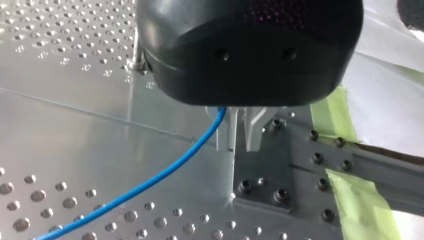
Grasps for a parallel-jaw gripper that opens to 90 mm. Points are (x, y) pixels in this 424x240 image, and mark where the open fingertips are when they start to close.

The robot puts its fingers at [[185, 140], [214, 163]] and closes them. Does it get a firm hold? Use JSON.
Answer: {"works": true}

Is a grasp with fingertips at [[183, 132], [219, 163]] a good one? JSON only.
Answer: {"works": true}

